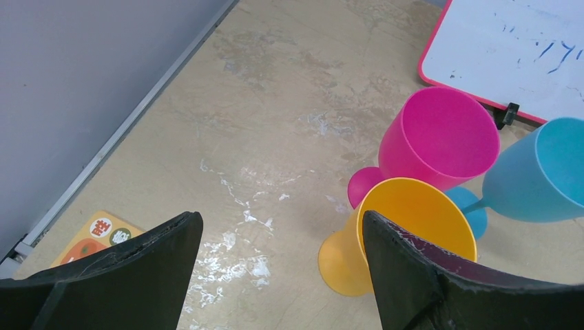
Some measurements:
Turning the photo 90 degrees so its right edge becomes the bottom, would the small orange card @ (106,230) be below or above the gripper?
Above.
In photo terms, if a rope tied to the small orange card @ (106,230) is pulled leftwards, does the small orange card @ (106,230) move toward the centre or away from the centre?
Away from the centre.
